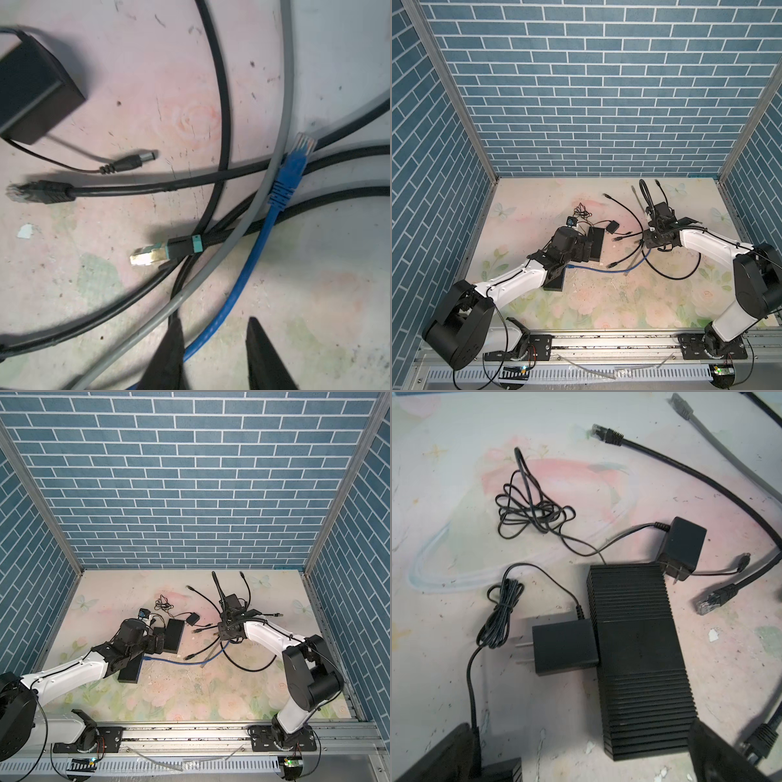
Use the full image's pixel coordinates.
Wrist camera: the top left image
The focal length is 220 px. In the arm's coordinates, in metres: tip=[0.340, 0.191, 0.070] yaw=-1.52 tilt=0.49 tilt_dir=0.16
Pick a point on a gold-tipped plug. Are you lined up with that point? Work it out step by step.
Gold-tipped plug: pixel (149, 257)
Going straight down, the gripper lands at: (214, 283)
Offset right in the picture ≈ -0.040 m
Offset up in the picture ≈ 0.020 m
Picture right, in the arm's axes = (cos(yaw), sin(yaw)) = (cos(-1.52), sin(-1.52)) = (0.051, -0.999)
Picture up, in the arm's axes = (-sin(yaw), cos(yaw)) = (0.999, 0.051)
Move = offset right · picture right + offset up · picture up = -0.040 · (0.051, -0.999) + 0.020 · (0.999, 0.051) = (0.018, 0.041) m
Target = tip + move = (0.340, 0.191) + (0.018, 0.041) = (0.358, 0.232) m
Distance to move = √(0.018² + 0.041²) = 0.045 m
Lined up (within 0.02 m)? 0.045 ≥ 0.02, so no
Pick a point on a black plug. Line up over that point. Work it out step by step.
Black plug: pixel (39, 193)
Going straight down, the gripper lands at: (214, 283)
Offset right in the picture ≈ -0.111 m
Offset up in the picture ≈ 0.059 m
Picture right, in the arm's axes = (cos(yaw), sin(yaw)) = (cos(-1.52), sin(-1.52)) = (0.051, -0.999)
Picture up, in the arm's axes = (-sin(yaw), cos(yaw)) = (0.999, 0.051)
Move = offset right · picture right + offset up · picture up = -0.111 · (0.051, -0.999) + 0.059 · (0.999, 0.051) = (0.053, 0.114) m
Target = tip + move = (0.340, 0.191) + (0.053, 0.114) = (0.393, 0.305) m
Distance to move = √(0.053² + 0.114²) = 0.126 m
Lined up to begin with (within 0.02 m)? 0.126 ≥ 0.02, so no
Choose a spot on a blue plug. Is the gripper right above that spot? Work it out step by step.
Blue plug: pixel (299, 158)
Going straight down, the gripper lands at: (214, 283)
Offset right in the picture ≈ 0.051 m
Offset up in the picture ≈ 0.076 m
Picture right, in the arm's axes = (cos(yaw), sin(yaw)) = (cos(-1.52), sin(-1.52)) = (0.051, -0.999)
Picture up, in the arm's axes = (-sin(yaw), cos(yaw)) = (0.999, 0.051)
Move = offset right · picture right + offset up · picture up = 0.051 · (0.051, -0.999) + 0.076 · (0.999, 0.051) = (0.079, -0.047) m
Target = tip + move = (0.340, 0.191) + (0.079, -0.047) = (0.419, 0.144) m
Distance to move = √(0.079² + (-0.047)²) = 0.092 m
Lined up (within 0.02 m)? 0.092 ≥ 0.02, so no
